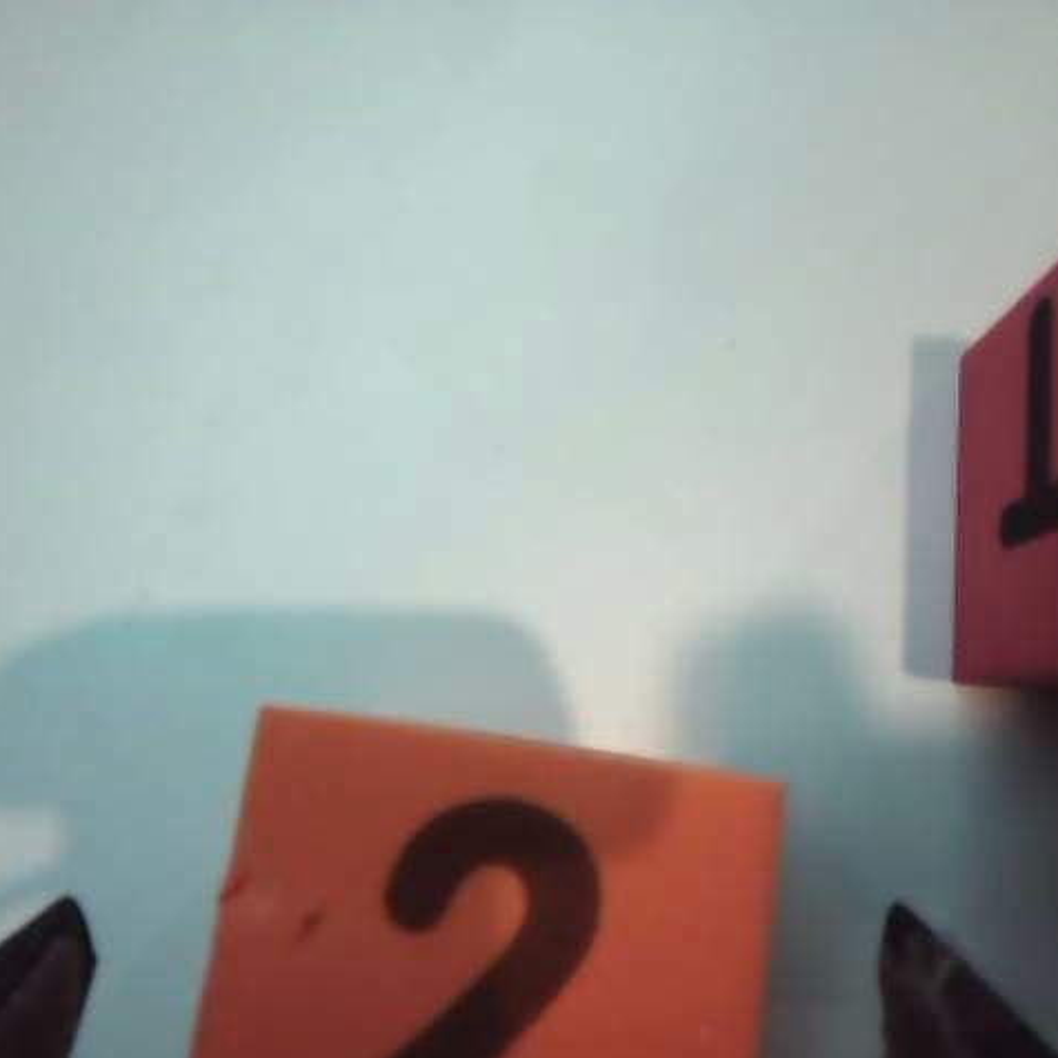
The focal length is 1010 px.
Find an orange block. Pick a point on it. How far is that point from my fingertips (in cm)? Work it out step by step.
Where the fingertips would meet: at (478, 940), depth ≈ 9.5 cm
Orange block: at (452, 899), depth ≈ 9.3 cm
Forward = object depth - fingertip depth = 9.3 - 9.5 = -0.2 cm
Right of the fingertips ≈ -0.2 cm
Down from the fingertips ≈ -0.5 cm
Total distance = sqrt(forward^2 + right^2 + down^2) = sqrt((-0.2)^2 + (-0.2)^2 + (-0.5)^2) = 0.6 cm
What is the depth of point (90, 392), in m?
0.15
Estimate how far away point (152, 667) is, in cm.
14.6
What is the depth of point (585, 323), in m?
0.16
